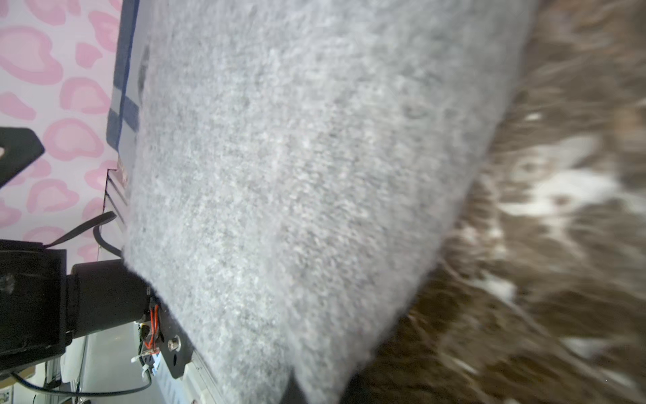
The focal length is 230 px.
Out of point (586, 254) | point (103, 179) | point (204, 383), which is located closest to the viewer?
point (586, 254)

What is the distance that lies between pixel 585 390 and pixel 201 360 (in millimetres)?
235

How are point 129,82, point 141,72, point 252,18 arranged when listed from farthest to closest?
point 129,82
point 141,72
point 252,18

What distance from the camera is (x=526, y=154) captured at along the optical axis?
0.249 ft

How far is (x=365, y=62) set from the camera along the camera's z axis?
0.211 feet

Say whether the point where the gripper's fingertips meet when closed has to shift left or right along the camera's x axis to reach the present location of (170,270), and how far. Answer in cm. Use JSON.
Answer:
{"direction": "left", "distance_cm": 11.3}

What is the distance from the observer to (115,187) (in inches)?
16.32

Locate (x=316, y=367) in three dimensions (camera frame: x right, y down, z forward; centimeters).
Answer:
(-0.2, 6.3, 9.3)

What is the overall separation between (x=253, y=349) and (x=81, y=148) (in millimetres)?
529

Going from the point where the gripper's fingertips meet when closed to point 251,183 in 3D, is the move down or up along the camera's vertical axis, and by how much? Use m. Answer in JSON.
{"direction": "up", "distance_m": 0.059}

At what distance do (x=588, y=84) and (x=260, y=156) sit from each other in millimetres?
110

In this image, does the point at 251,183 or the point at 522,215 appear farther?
the point at 251,183

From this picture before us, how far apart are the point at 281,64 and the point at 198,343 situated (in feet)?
0.516

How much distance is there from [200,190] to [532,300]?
0.152 meters

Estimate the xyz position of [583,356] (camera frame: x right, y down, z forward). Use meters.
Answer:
(0.078, 0.042, 0.066)

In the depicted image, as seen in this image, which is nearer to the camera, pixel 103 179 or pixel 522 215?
pixel 522 215

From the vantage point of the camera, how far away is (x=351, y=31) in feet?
0.219

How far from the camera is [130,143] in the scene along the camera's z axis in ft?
0.959

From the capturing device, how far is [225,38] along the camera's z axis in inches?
4.21

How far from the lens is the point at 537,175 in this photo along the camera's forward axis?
7.4 centimetres

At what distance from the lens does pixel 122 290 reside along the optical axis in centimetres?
21.8

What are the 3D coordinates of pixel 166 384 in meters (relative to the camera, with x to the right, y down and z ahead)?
(-0.159, 0.174, 0.232)

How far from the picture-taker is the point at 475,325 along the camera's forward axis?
0.082 m

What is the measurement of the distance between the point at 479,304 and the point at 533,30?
0.089 metres

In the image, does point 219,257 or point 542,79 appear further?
point 219,257

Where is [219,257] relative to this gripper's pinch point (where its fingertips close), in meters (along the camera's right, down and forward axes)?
(-0.054, -0.024, 0.025)

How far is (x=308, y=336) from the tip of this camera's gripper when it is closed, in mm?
7
